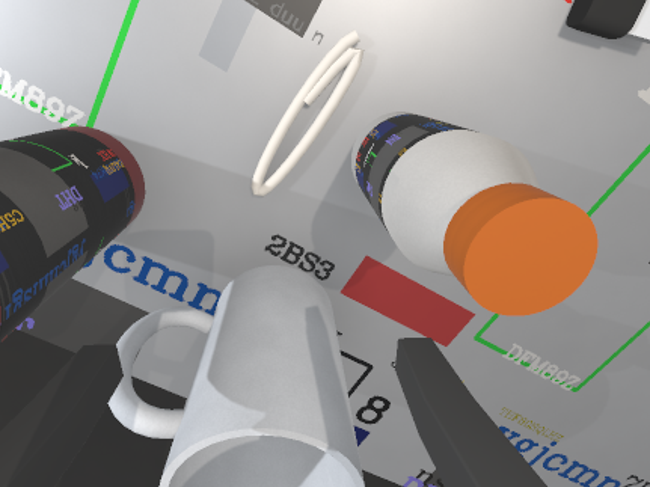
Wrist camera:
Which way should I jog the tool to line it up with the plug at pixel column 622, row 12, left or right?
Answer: For the plug at pixel column 622, row 12, it's right.
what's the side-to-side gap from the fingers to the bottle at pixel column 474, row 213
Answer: That's 5.2 cm right.
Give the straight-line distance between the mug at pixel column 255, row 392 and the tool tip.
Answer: That's about 4.0 cm.
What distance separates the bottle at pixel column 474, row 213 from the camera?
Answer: The depth is 9.0 cm.
